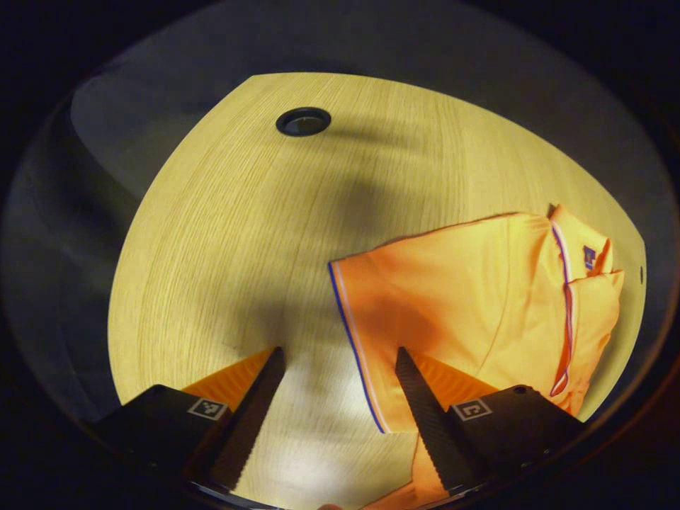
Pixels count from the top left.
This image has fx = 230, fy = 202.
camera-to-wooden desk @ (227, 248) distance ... 17.2 centimeters
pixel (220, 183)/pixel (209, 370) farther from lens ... pixel (220, 183)
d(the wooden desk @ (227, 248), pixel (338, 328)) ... 11.6 centimeters
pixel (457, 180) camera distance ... 17.8 centimeters
